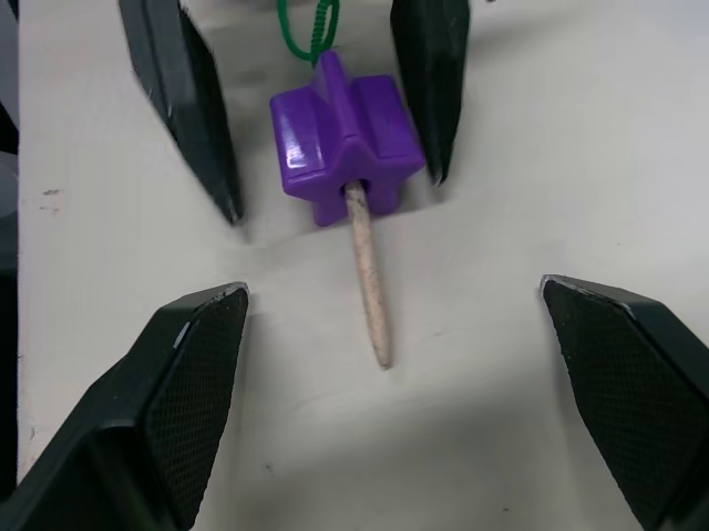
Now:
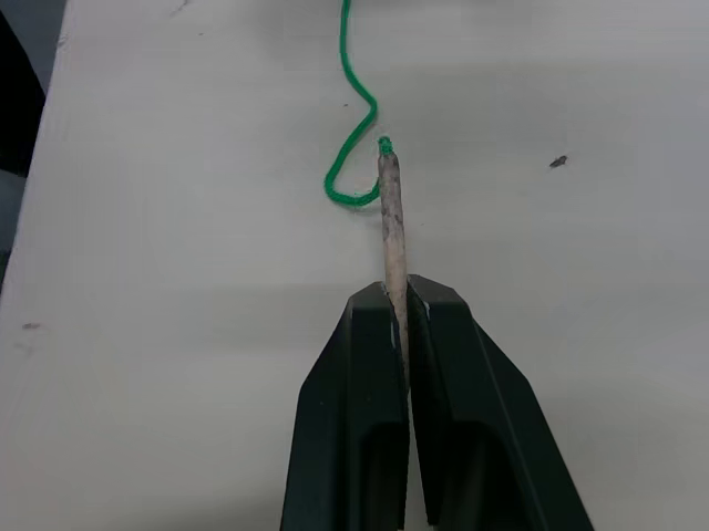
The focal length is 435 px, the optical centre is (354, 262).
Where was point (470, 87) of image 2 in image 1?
out of view
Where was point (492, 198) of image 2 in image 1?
hidden
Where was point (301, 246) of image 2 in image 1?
hidden
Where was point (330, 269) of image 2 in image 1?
hidden
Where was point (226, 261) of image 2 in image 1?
hidden
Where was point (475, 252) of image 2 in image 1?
hidden
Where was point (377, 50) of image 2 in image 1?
out of view
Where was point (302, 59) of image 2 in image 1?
out of view
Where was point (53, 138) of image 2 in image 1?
[33, 67]
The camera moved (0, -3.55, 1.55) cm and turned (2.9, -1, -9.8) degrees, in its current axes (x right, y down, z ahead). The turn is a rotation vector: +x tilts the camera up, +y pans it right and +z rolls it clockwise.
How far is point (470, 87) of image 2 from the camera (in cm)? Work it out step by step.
Same point in image 1: out of view, so can't triangulate
Estimated depth: about 13.5 cm
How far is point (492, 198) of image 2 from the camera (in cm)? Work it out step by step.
Same point in image 1: hidden, so can't triangulate
Estimated depth: about 11.5 cm
